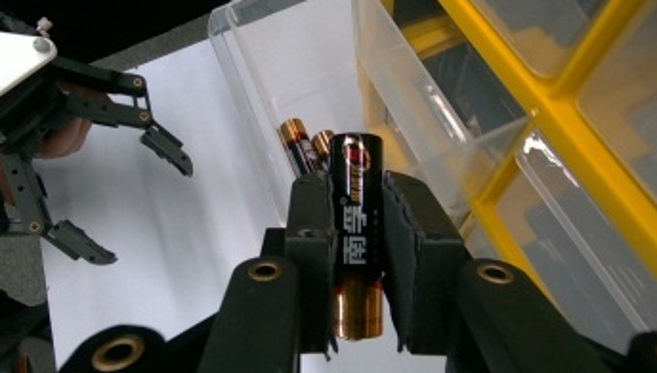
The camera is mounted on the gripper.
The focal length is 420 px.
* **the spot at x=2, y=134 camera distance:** 22.4 cm.
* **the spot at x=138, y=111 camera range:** 26.2 cm.
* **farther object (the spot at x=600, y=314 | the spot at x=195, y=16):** The spot at x=195, y=16.
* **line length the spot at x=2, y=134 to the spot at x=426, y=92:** 23.1 cm.
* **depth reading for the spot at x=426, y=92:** 19.0 cm.
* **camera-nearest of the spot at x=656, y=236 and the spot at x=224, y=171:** The spot at x=656, y=236.
